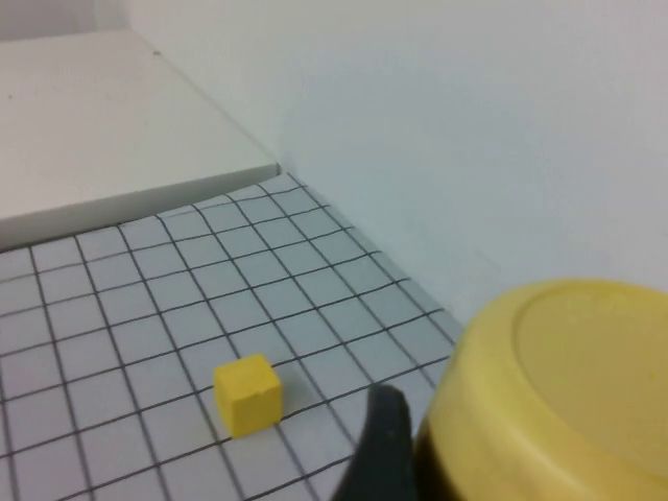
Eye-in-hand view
camera-to-point at (572, 44) distance: 37.9 cm
the point at (89, 355) distance from lens: 48.9 cm
depth of the point at (188, 160): 79.2 cm
the point at (353, 51)/the point at (234, 46) farther from lens: the point at (234, 46)
straight-line distance the point at (234, 46) to the point at (572, 44): 53.0 cm
camera depth of the point at (235, 66): 82.8 cm
